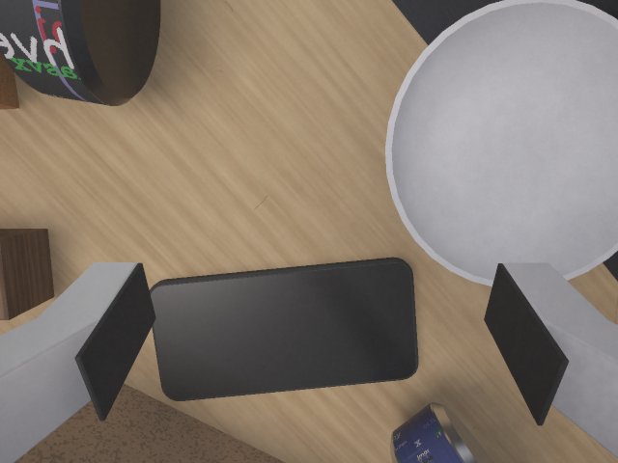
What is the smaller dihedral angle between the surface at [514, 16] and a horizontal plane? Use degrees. 60°
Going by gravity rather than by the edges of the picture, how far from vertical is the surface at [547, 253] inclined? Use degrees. 41°
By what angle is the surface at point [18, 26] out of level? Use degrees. 35°
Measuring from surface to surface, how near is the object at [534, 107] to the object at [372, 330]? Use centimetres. 2.2 centimetres
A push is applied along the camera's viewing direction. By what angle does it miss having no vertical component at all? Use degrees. 82°
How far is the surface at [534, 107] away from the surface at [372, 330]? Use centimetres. 14.6 centimetres
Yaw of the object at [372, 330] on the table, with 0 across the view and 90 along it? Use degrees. 5°
